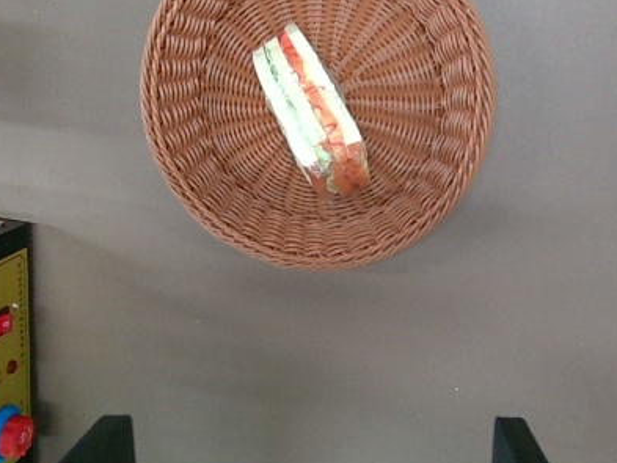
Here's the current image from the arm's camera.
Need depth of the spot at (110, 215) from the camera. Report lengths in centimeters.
62.2
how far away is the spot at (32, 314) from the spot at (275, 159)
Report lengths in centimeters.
31.9
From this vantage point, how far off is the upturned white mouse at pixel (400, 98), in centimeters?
not found
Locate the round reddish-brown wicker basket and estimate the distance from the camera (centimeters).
(193, 18), 52.4 centimeters
